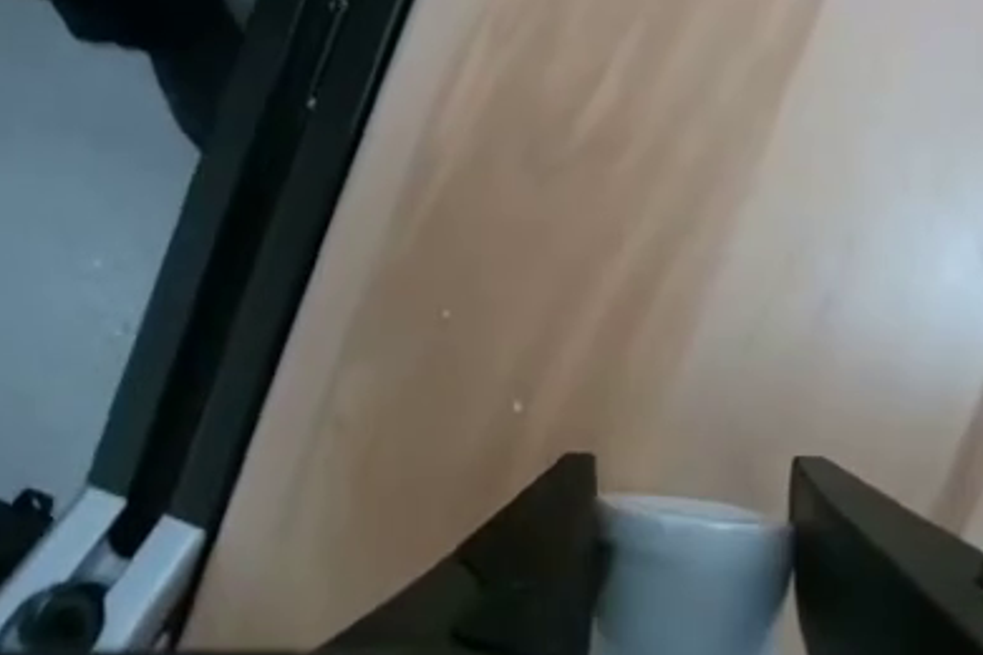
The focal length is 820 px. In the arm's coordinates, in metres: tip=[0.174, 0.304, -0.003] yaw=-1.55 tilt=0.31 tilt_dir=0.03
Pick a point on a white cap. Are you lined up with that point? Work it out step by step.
White cap: at (694, 593)
Going straight down, the gripper lands at: (697, 488)
Gap right in the picture ≈ -0.002 m
Gap up in the picture ≈ -0.007 m
Picture right, in the arm's axes = (cos(yaw), sin(yaw)) = (cos(-1.55), sin(-1.55)) = (0.021, -1.000)
Picture up, in the arm's axes = (-sin(yaw), cos(yaw)) = (1.000, 0.021)
Move = gap right * picture right + gap up * picture up = -0.002 * (0.021, -1.000) + (-0.007) * (1.000, 0.021) = (-0.007, 0.002) m
Target = tip + move = (0.174, 0.304) + (-0.007, 0.002) = (0.167, 0.306) m
Distance to move = sqrt((-0.007)^2 + 0.002^2) = 0.007 m
Lined up (within 0.02 m)? 0.007 < 0.02, so yes
